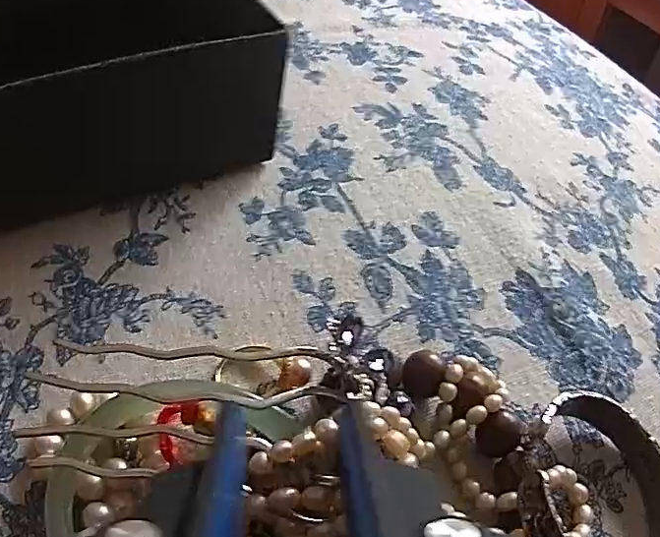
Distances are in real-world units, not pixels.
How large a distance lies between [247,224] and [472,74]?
0.17 m

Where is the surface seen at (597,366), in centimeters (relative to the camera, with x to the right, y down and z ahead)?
(9.1, 3.3, 18.9)

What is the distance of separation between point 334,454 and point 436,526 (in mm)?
47

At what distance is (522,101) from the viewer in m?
0.29

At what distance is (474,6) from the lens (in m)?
0.37

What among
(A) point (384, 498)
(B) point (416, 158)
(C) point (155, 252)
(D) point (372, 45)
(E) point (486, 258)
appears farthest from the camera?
(D) point (372, 45)

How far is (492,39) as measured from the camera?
0.34 meters

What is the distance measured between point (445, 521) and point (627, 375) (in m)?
0.14

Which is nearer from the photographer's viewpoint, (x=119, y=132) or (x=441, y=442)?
(x=441, y=442)

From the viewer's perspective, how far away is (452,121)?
269 millimetres

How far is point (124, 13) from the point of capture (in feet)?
0.84

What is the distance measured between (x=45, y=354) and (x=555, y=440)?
6.00 inches

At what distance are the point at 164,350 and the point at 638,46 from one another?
5.115ft

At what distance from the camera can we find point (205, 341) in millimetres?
172

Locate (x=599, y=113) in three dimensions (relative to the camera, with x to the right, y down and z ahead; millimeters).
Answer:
(151, -85, 306)

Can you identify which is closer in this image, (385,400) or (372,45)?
(385,400)

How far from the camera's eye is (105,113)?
171 mm

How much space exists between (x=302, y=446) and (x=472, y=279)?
0.341 feet

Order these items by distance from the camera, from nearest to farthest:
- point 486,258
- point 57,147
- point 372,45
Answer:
point 57,147, point 486,258, point 372,45

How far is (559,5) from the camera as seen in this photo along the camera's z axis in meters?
1.23

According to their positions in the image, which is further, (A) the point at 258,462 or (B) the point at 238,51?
(B) the point at 238,51

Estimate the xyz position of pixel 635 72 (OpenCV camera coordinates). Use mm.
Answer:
(832, -525, 1426)

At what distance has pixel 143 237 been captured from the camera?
0.637ft
